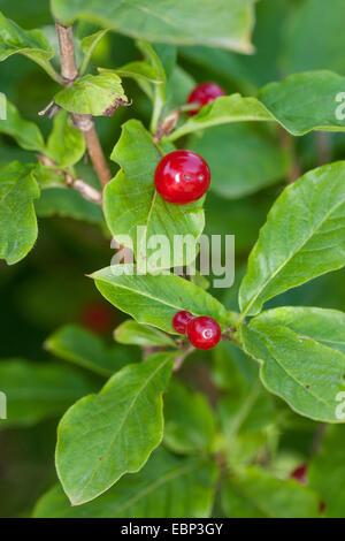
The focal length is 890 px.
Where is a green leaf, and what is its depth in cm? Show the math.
Location: (146, 492)
Edges: (33, 512), (215, 480)
Apparent size = √((215 − 33)² + (512 − 480)²) = 185 px
Actual size ≈ 3.8 cm
Depth = focal length × actual size ÷ apparent size = 890 × 3.8 ÷ 185 = 18.3 cm
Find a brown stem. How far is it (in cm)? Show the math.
Location: (81, 119)
Edges: (58, 22), (104, 185)
Apparent size = √((104 − 58)² + (185 − 22)²) = 169 px
Actual size ≈ 2.8 cm
Depth = focal length × actual size ÷ apparent size = 890 × 2.8 ÷ 169 = 14.7 cm
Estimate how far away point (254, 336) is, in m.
0.148
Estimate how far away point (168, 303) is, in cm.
15.0
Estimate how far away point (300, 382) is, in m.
0.143
